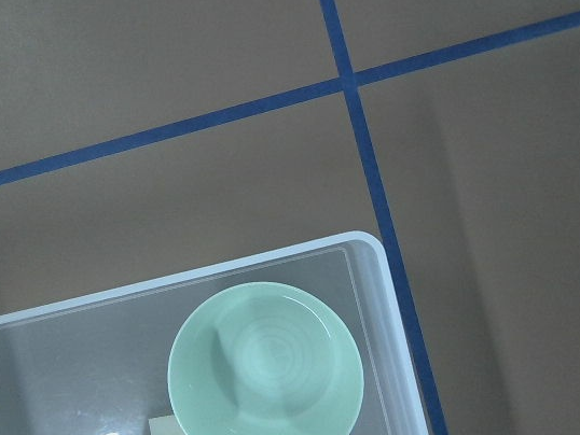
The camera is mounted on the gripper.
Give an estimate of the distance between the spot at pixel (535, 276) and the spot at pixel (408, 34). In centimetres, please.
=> ~18.5 centimetres
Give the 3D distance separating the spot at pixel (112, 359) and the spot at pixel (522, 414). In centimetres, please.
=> ~28.6 centimetres
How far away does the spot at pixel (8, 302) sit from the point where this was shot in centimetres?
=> ~36.4 centimetres
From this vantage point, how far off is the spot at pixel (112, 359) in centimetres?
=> ~35.9 centimetres
